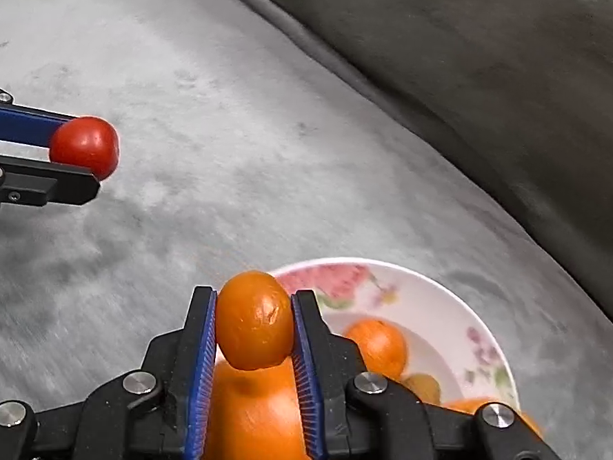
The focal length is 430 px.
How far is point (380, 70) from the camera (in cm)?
28.9
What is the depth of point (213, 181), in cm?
26.0
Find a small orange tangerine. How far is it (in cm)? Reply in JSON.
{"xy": [255, 329], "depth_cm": 10.7}
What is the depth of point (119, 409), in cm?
6.8
